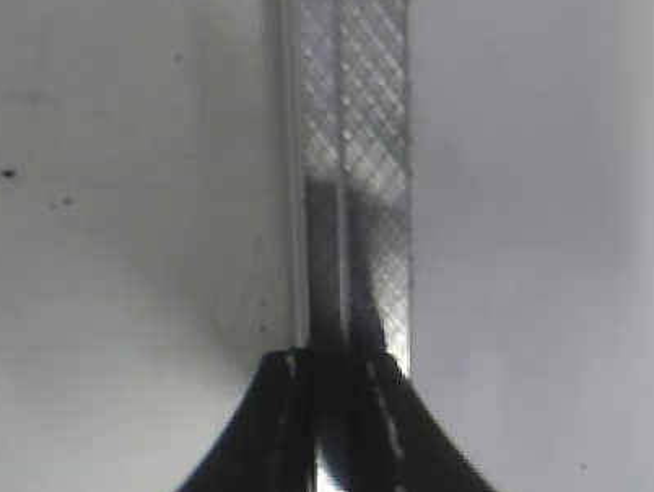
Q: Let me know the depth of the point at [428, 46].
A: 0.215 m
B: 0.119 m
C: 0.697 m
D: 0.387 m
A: B
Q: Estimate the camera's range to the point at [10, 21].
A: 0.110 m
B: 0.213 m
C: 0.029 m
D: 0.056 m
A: A
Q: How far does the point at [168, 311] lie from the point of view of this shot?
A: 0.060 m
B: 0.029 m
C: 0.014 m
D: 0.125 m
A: D
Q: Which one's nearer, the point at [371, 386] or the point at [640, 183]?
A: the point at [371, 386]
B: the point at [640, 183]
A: A
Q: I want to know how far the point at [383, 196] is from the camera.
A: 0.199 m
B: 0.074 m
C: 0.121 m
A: C
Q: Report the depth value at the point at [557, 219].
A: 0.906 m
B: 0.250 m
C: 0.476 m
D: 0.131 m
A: D
